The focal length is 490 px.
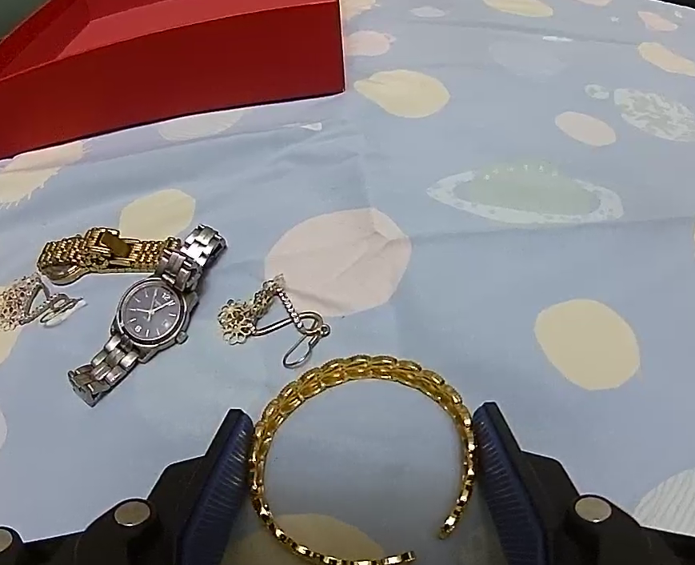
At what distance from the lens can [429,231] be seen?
0.166 metres

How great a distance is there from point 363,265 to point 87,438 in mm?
103

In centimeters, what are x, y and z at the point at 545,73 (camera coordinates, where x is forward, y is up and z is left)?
(23.7, 11.5, -10.8)

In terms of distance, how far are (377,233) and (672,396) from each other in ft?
0.361

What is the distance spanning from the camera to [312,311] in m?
0.150

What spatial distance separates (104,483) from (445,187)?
0.153 m

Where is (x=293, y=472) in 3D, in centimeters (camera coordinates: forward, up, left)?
(11.9, -4.8, 1.4)

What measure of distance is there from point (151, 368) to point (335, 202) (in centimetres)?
8.8

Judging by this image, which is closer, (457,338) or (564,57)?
(457,338)

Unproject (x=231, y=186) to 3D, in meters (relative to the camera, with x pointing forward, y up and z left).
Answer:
(0.191, 0.038, 0.047)

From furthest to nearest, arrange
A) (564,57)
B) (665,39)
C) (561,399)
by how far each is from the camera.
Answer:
(665,39) → (564,57) → (561,399)

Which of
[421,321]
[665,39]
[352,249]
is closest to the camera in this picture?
[421,321]

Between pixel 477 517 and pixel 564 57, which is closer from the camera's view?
pixel 477 517

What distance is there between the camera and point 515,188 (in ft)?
0.584

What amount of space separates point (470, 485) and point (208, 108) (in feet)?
0.682

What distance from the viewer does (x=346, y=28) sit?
28.4cm

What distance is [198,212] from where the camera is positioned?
0.184m

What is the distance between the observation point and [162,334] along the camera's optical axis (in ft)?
0.477

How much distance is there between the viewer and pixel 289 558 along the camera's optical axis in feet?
0.343

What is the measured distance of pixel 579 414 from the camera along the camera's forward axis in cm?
12.0

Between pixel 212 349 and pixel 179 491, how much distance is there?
6.6 centimetres

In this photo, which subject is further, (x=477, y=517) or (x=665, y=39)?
(x=665, y=39)

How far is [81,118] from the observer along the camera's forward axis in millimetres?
224
